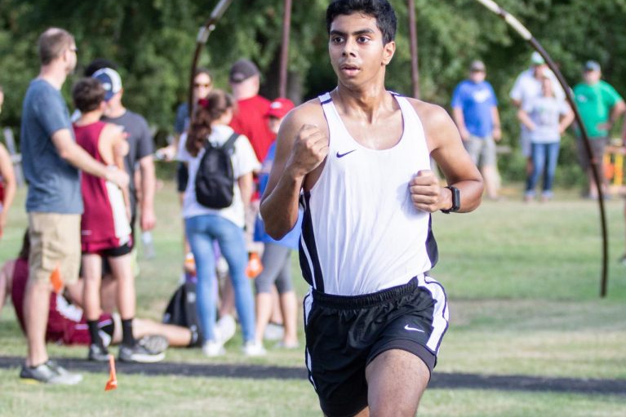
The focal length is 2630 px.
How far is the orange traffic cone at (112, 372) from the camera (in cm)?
1284.4
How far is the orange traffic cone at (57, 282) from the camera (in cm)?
1592.2
